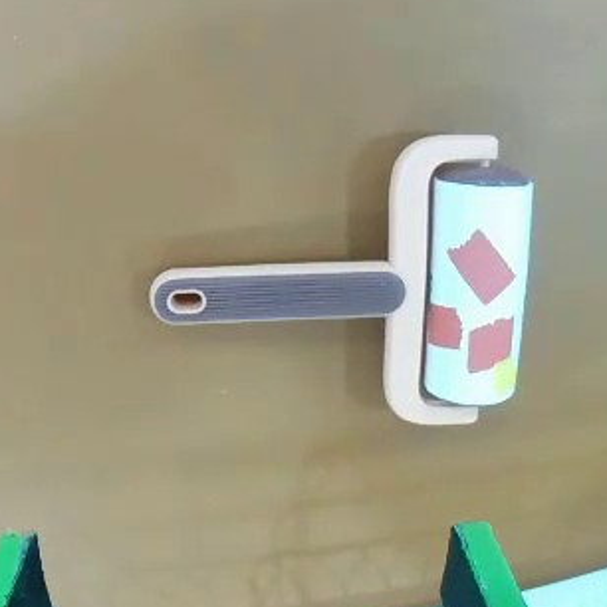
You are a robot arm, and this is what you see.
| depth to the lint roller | 31.3 cm |
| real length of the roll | 11.0 cm |
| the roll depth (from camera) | 29.8 cm |
